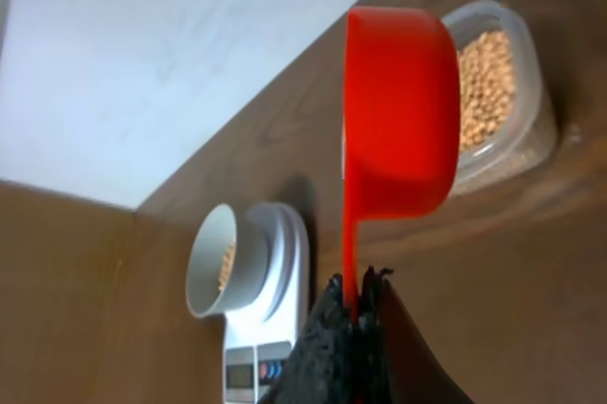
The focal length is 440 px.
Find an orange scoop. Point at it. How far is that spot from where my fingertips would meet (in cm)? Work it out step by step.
Where the fingertips would meet: pixel (344, 320), depth: about 9.5 cm
Orange scoop: pixel (401, 74), depth: about 10.1 cm
Ahead = object depth - fingertip depth = 10.1 - 9.5 = 0.6 cm
Right of the fingertips: about 1.3 cm
Down from the fingertips: about -5.5 cm
Total distance = sqrt(ahead^2 + right^2 + down^2) = sqrt(0.6^2 + 1.3^2 + (-5.5)^2) = 5.7 cm
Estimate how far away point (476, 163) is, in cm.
25.5
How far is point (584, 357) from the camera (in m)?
0.24
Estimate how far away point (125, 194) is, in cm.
110.5
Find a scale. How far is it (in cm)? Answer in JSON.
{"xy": [264, 324], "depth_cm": 46.3}
